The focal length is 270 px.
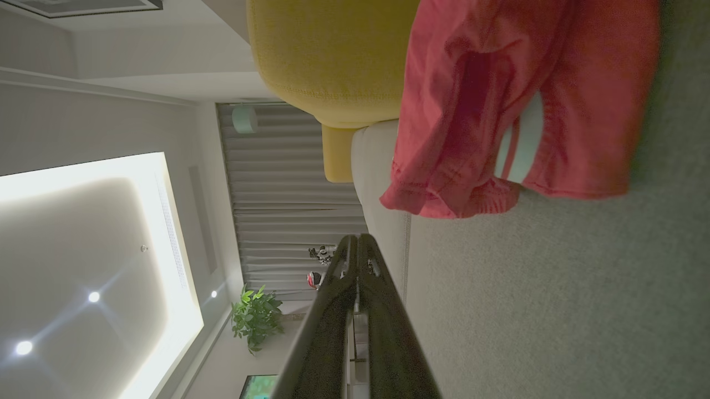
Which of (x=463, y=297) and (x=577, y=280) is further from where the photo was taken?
(x=463, y=297)

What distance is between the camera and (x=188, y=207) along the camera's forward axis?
133.29 inches

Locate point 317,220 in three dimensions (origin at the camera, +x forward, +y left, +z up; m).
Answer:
(4.132, 0.576, 0.018)

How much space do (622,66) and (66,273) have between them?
2.77m

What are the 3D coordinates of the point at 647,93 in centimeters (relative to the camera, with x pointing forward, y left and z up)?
(9.7, -11.0, 4.8)

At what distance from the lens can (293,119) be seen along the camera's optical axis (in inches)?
145.75

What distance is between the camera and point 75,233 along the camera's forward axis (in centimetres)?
189.8

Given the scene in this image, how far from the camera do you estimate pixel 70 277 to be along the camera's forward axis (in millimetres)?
1861

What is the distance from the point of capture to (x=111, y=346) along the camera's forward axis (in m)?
2.20

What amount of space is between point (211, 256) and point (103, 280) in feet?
6.02

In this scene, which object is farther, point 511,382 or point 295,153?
point 295,153

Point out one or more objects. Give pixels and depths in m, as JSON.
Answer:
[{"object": "garment", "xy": [499, 100], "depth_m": 0.132}]

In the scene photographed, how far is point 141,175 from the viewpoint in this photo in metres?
2.56

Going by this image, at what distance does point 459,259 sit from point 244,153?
4048 millimetres

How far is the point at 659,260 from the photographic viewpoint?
102 millimetres

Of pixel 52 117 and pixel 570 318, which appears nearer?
pixel 570 318

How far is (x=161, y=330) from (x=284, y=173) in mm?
2372

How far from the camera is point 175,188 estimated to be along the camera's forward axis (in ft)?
10.29
